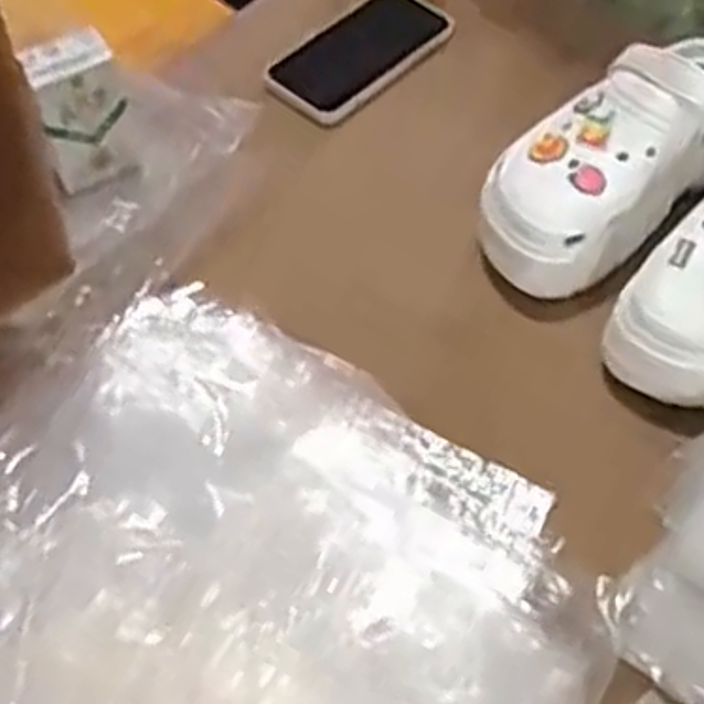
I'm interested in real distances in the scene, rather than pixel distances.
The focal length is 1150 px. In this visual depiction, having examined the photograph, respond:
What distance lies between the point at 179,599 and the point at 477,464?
215 mm

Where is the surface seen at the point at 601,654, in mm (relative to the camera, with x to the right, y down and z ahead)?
(140, 169, 633)

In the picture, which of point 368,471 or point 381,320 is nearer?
point 368,471

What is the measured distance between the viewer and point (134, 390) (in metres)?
0.67

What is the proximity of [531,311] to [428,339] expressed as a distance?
7.8 centimetres

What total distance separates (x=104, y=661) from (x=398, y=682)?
146 mm

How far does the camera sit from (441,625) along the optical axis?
57.7 cm

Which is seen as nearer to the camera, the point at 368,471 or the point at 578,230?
the point at 368,471

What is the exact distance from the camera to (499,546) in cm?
67.2

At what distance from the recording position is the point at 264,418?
27.48 inches

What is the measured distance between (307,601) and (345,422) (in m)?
0.16

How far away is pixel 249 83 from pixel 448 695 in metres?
0.60

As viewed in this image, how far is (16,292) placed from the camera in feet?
2.23

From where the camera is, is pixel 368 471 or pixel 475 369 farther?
pixel 475 369

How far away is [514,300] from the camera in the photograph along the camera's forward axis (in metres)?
0.84

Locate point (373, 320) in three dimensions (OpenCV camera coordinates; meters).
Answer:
(0.016, -0.022, 0.845)

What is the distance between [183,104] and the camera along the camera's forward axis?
906 millimetres

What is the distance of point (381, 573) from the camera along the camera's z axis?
0.59 metres

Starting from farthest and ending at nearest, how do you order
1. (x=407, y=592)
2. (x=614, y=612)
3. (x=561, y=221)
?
(x=561, y=221), (x=614, y=612), (x=407, y=592)

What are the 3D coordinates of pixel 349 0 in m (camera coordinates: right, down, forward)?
(-0.002, -0.304, 1.024)

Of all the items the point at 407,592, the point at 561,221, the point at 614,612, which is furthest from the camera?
the point at 561,221

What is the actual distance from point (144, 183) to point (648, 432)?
1.386 ft

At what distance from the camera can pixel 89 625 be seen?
0.57 m
